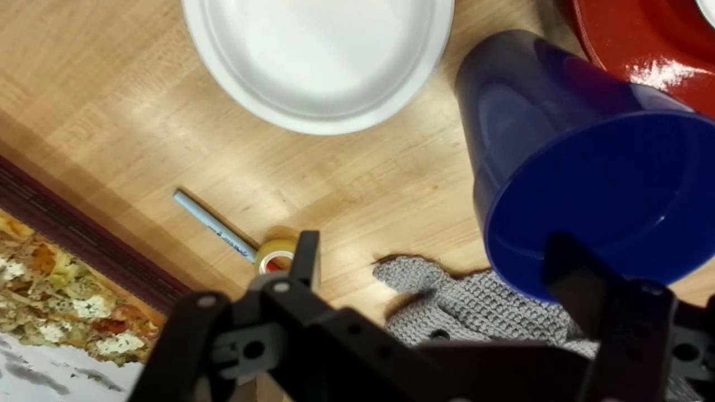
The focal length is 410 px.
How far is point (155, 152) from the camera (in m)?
0.317
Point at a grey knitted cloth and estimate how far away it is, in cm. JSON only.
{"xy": [470, 309], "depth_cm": 37.9}
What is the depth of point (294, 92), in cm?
26.8
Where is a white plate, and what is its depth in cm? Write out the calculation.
Position in the image: (324, 63)
Endpoints: (208, 67), (434, 67)
Apparent size = 434 - 208 = 226 px
Physical size ≈ 13.9 cm
Distance = focal length × physical size / apparent size = 410 × 13.9 / 226 = 25.2 cm
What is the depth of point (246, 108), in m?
0.269
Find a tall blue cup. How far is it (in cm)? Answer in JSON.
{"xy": [592, 149], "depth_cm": 18.7}
